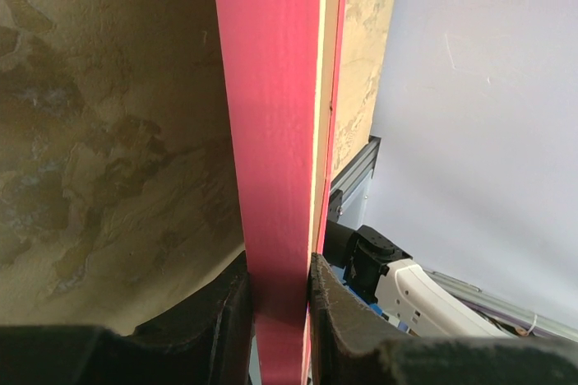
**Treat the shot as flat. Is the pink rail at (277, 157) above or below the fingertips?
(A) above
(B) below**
(A) above

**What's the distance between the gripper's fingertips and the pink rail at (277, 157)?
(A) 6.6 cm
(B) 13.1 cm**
(A) 6.6 cm

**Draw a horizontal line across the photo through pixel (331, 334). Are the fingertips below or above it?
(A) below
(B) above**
(B) above

